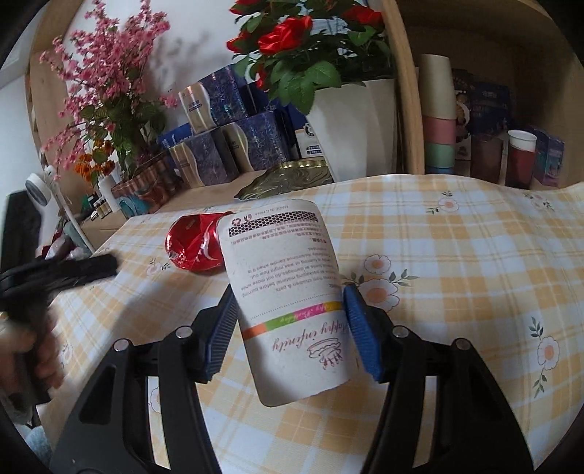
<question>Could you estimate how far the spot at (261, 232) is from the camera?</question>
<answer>Approximately 4.5 in.</answer>
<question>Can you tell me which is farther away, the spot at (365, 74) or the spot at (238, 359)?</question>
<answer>The spot at (365, 74), it's more distant.</answer>
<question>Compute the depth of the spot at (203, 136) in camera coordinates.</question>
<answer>That's 22.2 in.</answer>
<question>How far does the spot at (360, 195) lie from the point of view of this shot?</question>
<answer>It's roughly 12.4 in from the lens.</answer>
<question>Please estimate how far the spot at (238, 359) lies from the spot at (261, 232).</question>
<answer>About 4.5 in.</answer>
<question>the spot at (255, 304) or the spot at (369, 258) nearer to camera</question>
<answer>That's the spot at (255, 304).</answer>
